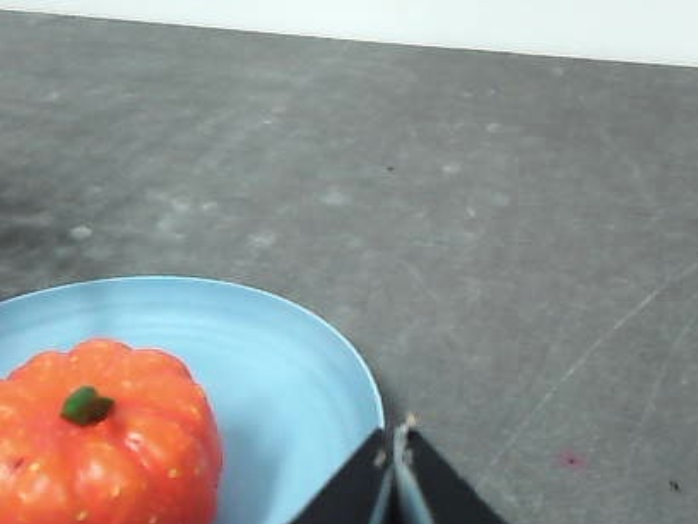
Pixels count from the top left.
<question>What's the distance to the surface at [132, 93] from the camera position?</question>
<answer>63.8 cm</answer>
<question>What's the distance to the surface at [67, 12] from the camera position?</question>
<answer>85.7 cm</answer>
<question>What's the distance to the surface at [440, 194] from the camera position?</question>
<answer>48.0 cm</answer>
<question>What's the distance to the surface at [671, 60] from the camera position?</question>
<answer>69.7 cm</answer>
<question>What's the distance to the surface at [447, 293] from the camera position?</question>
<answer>38.5 cm</answer>
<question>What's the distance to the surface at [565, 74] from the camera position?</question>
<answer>67.8 cm</answer>
